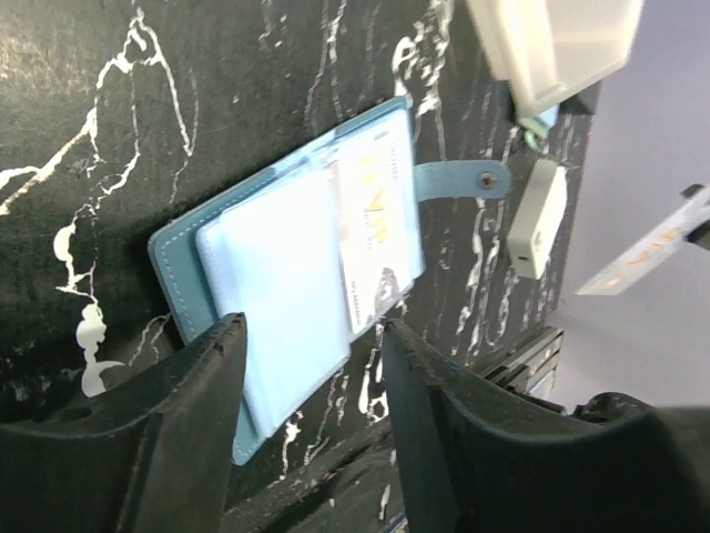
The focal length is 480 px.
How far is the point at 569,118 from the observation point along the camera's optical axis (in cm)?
56.6

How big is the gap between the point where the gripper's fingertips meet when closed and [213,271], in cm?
3.6

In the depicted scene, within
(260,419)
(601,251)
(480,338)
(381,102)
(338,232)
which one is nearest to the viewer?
(260,419)

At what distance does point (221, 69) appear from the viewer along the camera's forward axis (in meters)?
0.153

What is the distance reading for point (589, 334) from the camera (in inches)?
28.62

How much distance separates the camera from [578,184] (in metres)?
0.680

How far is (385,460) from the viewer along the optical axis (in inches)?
12.86

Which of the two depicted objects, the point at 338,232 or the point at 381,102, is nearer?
the point at 338,232

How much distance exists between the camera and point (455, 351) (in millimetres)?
390

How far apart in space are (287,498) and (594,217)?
0.626 meters

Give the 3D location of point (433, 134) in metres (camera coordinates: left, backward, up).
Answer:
(-0.046, -0.287, 0.077)

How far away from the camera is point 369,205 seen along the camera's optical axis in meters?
0.223

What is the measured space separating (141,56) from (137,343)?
0.085 meters

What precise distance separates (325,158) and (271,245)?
4.5cm

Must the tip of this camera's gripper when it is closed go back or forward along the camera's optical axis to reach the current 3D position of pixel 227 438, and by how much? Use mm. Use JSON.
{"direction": "back", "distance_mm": 32}

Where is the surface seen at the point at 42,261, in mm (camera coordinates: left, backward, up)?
(80, -117, 1)

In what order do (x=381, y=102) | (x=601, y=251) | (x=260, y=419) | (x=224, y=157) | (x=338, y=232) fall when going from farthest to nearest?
(x=601, y=251) > (x=381, y=102) > (x=338, y=232) > (x=260, y=419) > (x=224, y=157)

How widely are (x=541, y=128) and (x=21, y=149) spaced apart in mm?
447

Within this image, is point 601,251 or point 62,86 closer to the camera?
point 62,86

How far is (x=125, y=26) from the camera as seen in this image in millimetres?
125

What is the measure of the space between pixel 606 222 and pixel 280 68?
25.48 inches

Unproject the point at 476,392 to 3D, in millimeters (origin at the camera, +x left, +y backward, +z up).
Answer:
(-22, -89, -23)

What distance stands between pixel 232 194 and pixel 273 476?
0.442 feet

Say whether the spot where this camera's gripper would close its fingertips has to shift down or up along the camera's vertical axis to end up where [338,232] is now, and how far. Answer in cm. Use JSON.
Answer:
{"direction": "up", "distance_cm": 3.4}

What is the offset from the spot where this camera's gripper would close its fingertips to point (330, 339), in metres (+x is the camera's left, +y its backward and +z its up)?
(-0.002, -0.068, -0.014)

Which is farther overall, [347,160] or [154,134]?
[347,160]

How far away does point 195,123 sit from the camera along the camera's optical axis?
149mm
